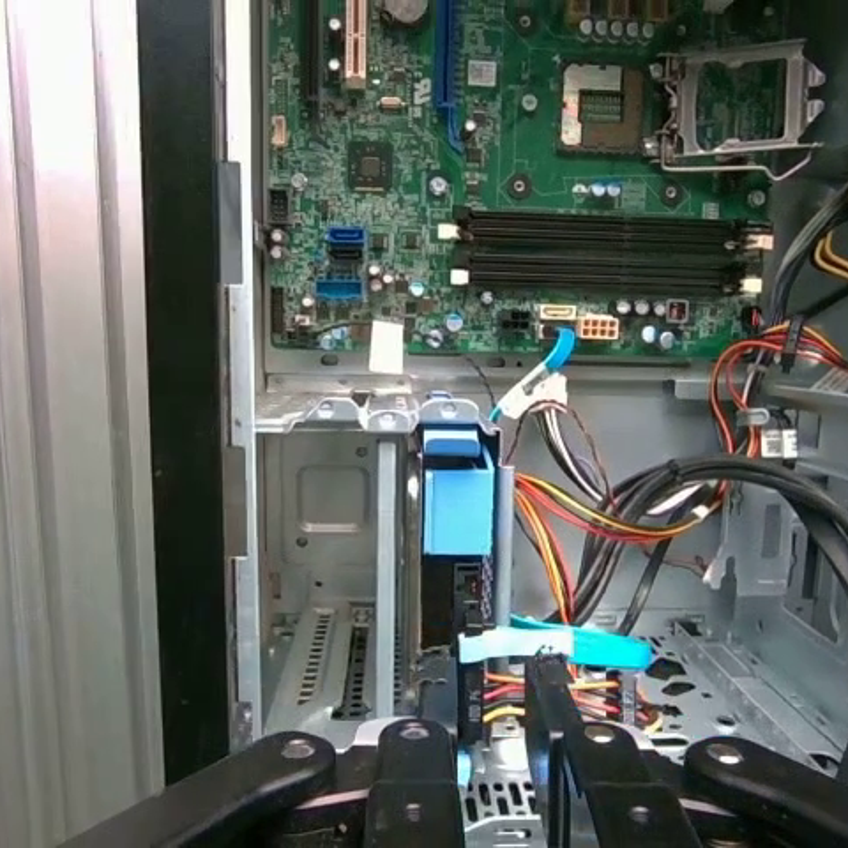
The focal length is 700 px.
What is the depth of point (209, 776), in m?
0.10
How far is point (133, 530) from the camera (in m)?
0.37
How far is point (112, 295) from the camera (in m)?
0.35
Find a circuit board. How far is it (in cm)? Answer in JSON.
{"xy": [461, 115], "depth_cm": 33.5}
